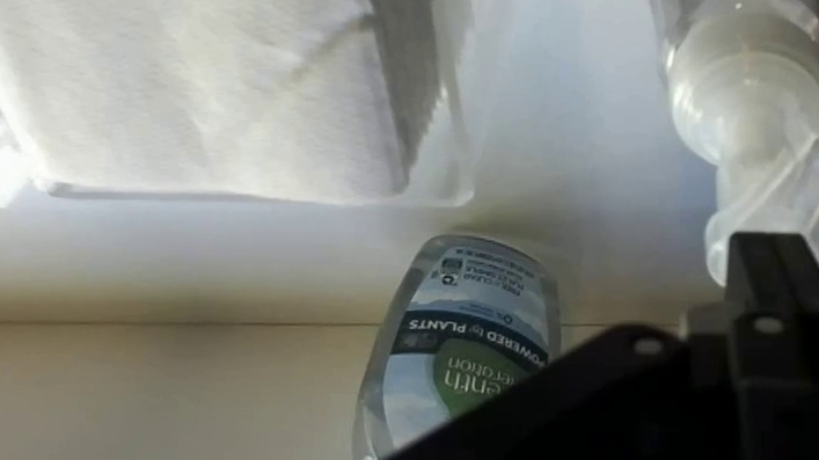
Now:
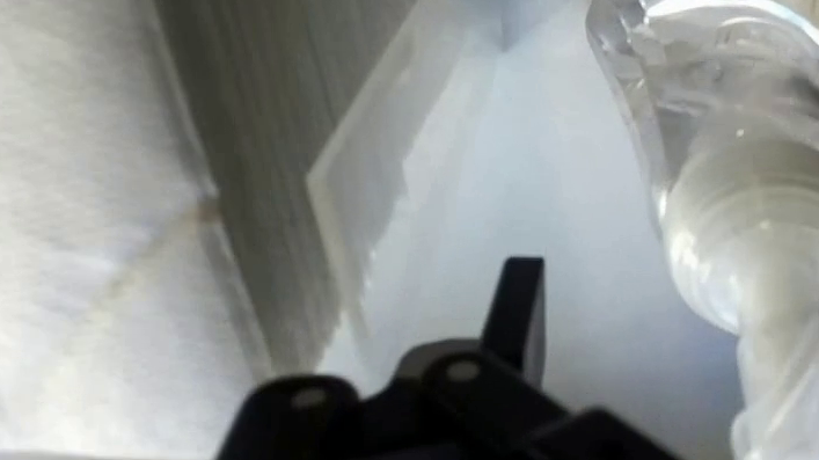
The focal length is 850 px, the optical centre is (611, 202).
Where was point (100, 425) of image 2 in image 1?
[272, 173]
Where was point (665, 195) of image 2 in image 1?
[673, 50]
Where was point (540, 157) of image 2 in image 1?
[567, 5]
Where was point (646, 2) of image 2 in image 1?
out of view
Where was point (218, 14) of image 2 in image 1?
out of view
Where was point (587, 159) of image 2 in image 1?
[608, 11]
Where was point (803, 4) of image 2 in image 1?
out of view
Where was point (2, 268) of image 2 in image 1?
[220, 54]
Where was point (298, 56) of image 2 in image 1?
out of view
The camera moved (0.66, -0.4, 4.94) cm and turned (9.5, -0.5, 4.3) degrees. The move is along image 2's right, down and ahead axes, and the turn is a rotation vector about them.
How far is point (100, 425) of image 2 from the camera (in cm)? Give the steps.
Same point in image 1: (272, 173)
Lens distortion: small
With the camera's turn undone = (272, 173) rotated by (-9.5, 0.5, -4.3) degrees = (281, 340)
Disparity in x = 281 - 100 = 181 px
Pixels from centre = 281 - 611 = -330 px
Depth = (focal length * move right - pixels from centre * move ahead) / disparity = (850 * 0.66 - (-330) * 4.94) / 181 = (561 - (-1630.2)) / 181 = 2191.2 / 181 = 12.1 cm
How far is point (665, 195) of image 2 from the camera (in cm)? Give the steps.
Same point in image 1: (673, 50)
Lens distortion: small
With the camera's turn undone = (673, 50) rotated by (-9.5, 0.5, -4.3) degrees = (673, 188)
Disparity in x = 673 - 665 = 8 px, too small to triangulate
Estimated depth: about 19.1 cm
